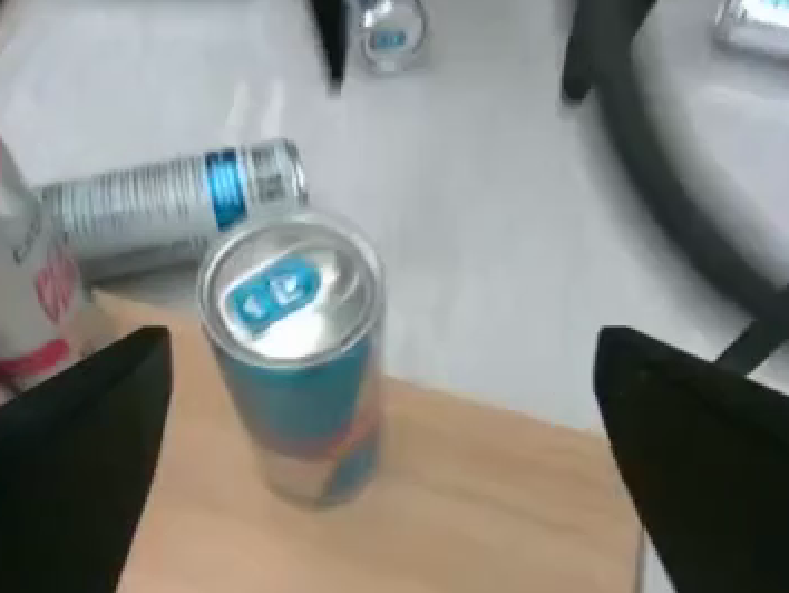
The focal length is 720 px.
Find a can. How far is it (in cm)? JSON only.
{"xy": [293, 277], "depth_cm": 19.4}
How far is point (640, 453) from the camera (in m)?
0.093
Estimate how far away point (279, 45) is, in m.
0.521
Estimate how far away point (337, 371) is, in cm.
19.0
